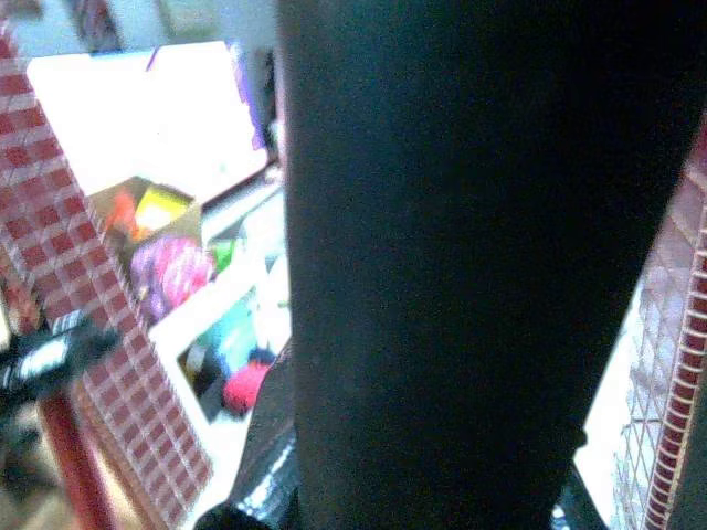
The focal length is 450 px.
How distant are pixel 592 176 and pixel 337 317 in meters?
0.034

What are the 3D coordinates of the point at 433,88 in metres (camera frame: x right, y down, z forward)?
(0.009, -0.019, 0.049)

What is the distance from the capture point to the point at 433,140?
5.0 cm

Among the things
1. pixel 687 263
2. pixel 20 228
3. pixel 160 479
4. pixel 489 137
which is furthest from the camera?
pixel 160 479

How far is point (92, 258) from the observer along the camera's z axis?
82.0 centimetres

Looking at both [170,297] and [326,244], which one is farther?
[170,297]

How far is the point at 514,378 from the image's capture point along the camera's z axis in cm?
5.5

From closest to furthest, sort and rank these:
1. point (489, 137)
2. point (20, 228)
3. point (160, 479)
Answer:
point (489, 137), point (20, 228), point (160, 479)

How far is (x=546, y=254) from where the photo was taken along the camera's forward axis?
5.2cm

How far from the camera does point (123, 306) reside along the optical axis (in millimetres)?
874

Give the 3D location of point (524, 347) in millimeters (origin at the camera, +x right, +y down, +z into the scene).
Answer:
(21, 11, 55)

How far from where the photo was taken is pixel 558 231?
0.052 m

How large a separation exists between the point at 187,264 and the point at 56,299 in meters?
0.379

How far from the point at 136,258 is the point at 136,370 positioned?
0.955 feet

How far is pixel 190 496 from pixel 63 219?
26.36 inches

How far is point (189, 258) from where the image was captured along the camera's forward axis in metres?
1.140

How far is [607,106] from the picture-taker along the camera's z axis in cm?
4.9

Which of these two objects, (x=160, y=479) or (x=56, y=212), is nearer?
(x=56, y=212)

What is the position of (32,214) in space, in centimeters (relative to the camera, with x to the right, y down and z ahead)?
(-52.0, -7.3, 73.1)

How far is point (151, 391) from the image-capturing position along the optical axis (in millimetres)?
931

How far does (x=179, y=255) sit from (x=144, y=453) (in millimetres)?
460

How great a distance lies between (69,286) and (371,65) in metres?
0.884

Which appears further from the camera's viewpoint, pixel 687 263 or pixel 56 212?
pixel 56 212
